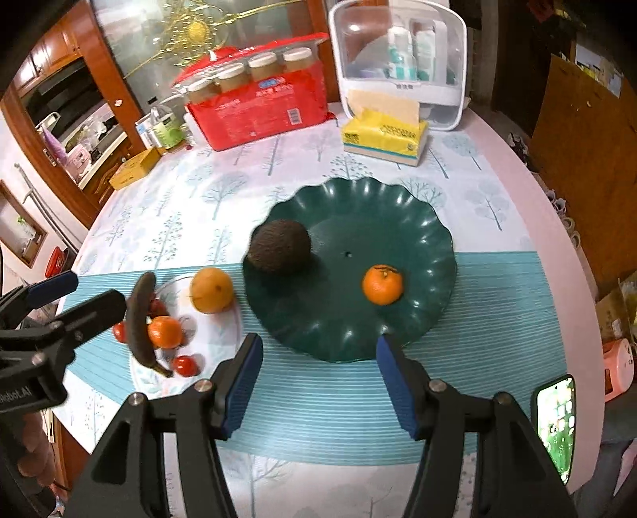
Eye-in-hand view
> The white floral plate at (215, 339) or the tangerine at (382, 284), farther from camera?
The white floral plate is the farther one.
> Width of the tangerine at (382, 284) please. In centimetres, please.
Roughly 4.1 cm.
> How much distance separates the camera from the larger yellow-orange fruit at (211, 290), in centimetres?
The depth is 24.3 cm.
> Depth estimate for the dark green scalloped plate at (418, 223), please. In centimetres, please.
It's about 27.1 cm away.
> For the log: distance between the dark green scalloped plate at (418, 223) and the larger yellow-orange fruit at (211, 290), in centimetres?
Somewhere around 24.8 cm.
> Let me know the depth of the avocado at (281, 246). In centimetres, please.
Its depth is about 23.9 cm.
